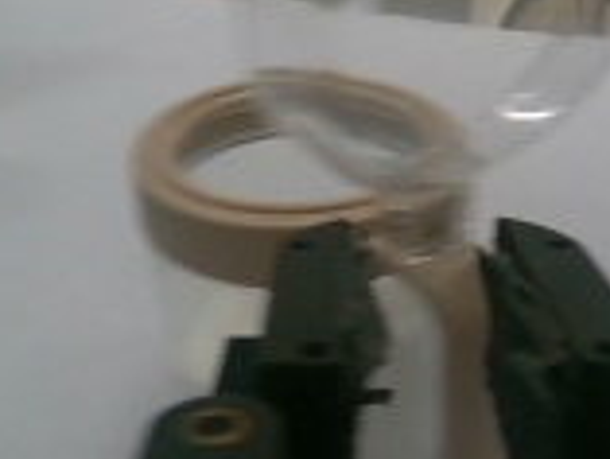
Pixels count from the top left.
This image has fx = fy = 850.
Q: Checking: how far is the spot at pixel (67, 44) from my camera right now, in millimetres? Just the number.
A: 529
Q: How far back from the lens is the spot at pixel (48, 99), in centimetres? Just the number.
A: 45.9
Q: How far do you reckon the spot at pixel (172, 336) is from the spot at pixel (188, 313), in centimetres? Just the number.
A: 9.4
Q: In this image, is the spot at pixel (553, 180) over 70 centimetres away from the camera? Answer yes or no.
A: No
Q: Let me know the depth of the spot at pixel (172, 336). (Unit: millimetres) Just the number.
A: 290
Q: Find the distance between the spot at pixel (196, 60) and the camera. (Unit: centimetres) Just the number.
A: 50.2
